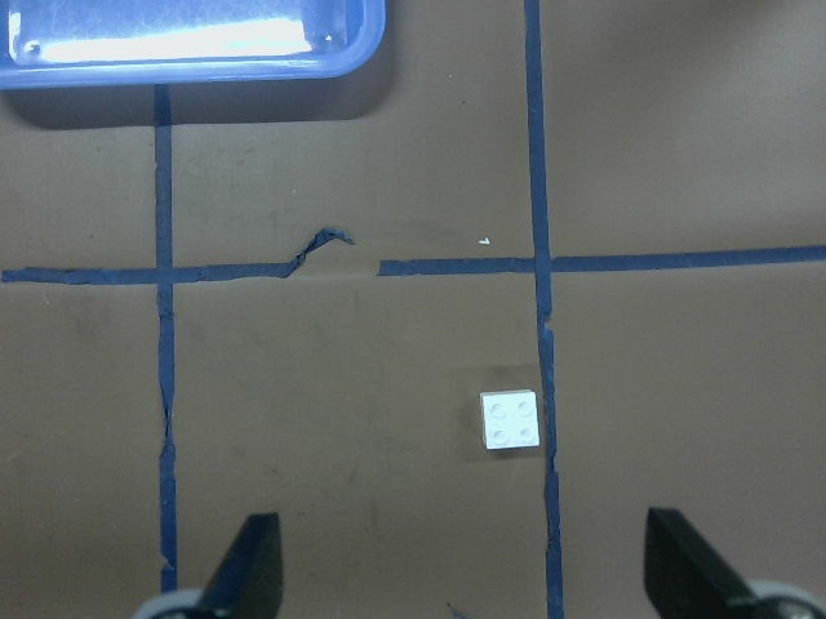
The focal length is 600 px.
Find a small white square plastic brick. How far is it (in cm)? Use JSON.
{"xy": [509, 412], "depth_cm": 35.6}
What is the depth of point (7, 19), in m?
0.380
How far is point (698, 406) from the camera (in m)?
0.382
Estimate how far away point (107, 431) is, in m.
0.371
